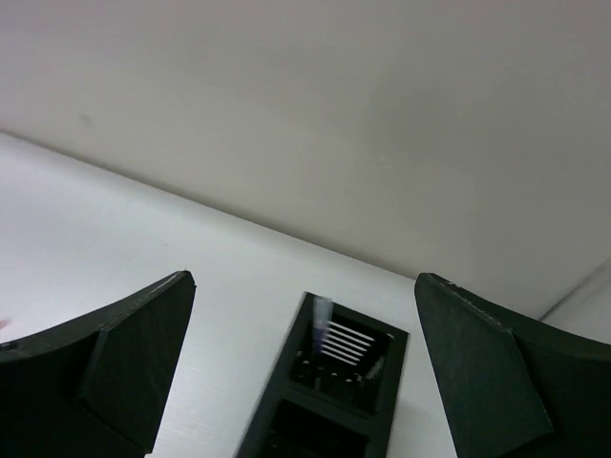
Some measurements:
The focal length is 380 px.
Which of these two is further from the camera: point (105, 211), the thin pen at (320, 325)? That's point (105, 211).
